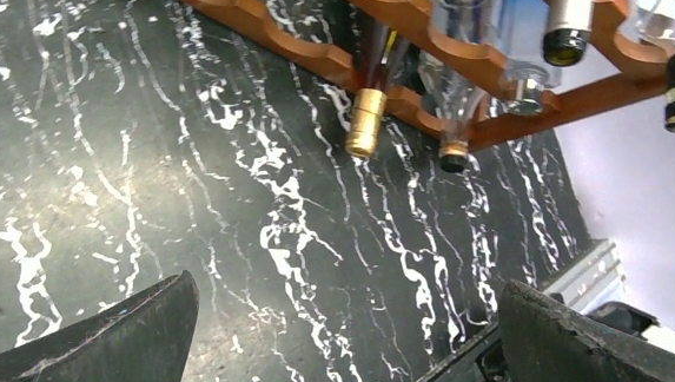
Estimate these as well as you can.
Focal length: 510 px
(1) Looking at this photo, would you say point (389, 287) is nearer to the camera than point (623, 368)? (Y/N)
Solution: N
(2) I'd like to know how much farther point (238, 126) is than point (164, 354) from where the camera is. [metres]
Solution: about 0.342 m
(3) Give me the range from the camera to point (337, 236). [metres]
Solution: about 0.507 m
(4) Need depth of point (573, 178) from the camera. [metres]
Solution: about 0.795 m
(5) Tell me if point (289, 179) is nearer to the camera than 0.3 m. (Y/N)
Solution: N
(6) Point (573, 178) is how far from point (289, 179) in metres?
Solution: about 0.520 m
